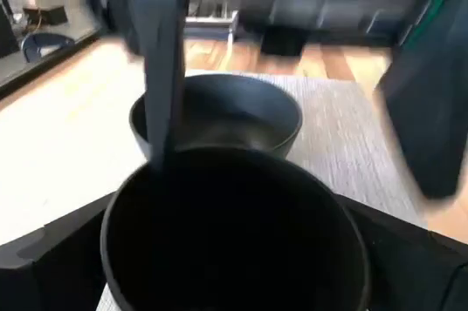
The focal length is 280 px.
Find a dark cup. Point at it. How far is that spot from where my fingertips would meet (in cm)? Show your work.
Where the fingertips would meet: at (232, 209), depth ≈ 11.0 cm
Dark cup: at (232, 239), depth ≈ 14.2 cm
Ahead = object depth - fingertip depth = 14.2 - 11.0 = 3.2 cm
Right of the fingertips ≈ 0.3 cm
Down from the fingertips ≈ 2.1 cm
Total distance = sqrt(ahead^2 + right^2 + down^2) = sqrt(3.2^2 + 0.3^2 + 2.1^2) = 3.8 cm
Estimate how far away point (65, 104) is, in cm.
42.7
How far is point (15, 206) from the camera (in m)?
0.270
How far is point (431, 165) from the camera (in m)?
0.086
